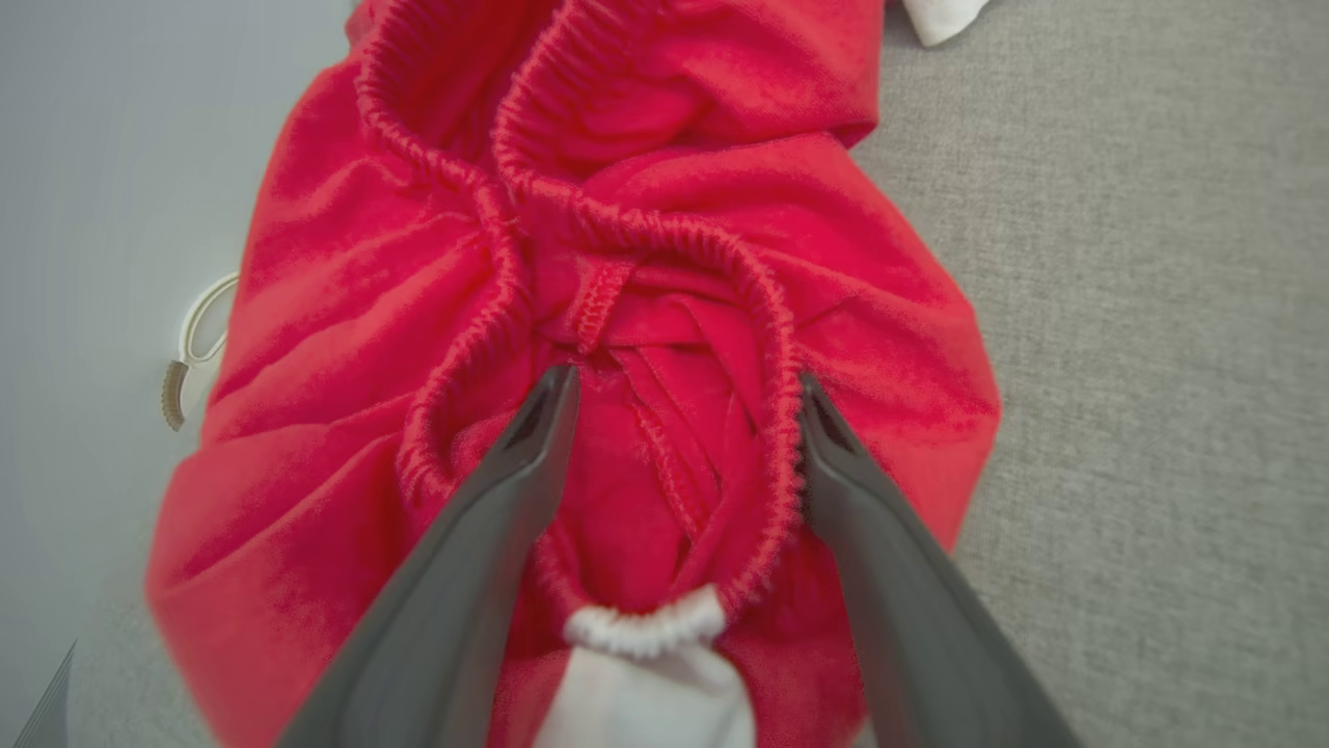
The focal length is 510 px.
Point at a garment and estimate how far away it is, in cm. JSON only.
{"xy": [565, 190], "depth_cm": 9.2}
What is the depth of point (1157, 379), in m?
0.100
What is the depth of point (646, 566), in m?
0.096
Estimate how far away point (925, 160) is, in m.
0.136
